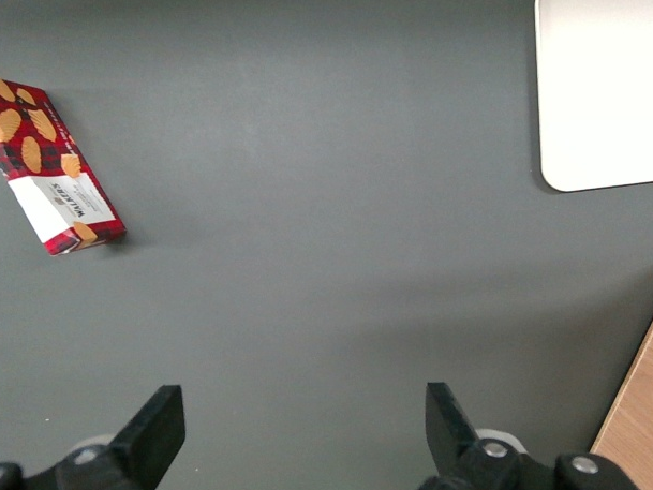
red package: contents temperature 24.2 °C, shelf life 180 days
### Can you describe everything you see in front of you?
I'm looking at a mostly empty grey surface, with a red package showing golden-brown snacks at the upper left and part of a white, round-cornered object at the upper right. A piece of something with a wood-like surface shows at the lower right edge. My two black gripper fingers reach in from the bottom.

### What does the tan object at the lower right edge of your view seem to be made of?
Wood, or a wood-look material

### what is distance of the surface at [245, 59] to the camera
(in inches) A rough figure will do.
Approximately 21 inches.

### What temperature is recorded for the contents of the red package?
24.2 °C

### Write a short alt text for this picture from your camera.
A robot gripper over a grey surface with a red snack package, a white round-cornered object and a wood-like edge.

